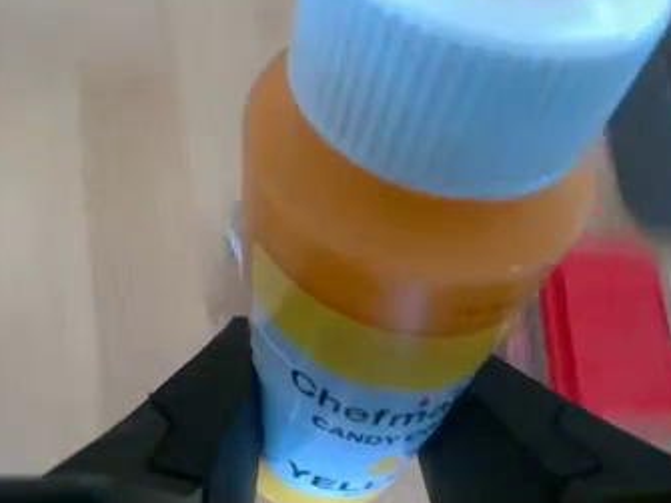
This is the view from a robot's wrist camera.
### Checking: how far is the point at (263, 91) from the yellow candy-colour bottle at (413, 223) (cm)? Number only.
2.0

### What's the camera depth reading for the yellow candy-colour bottle at (413, 223) (cm)? Number only.
5.7

### Give the depth of the point at (9, 161) relative to the camera. Use cm. Number only.
27.0

### Can you see whether the point at (333, 327) or the point at (107, 41) is farther from the camera?
point at (107, 41)

### Straight-line distance, the point at (333, 327) to the point at (451, 377) (cm)? Number only.
1.7

### depth from camera for the point at (263, 91)
Use cm. Number only.
6.3

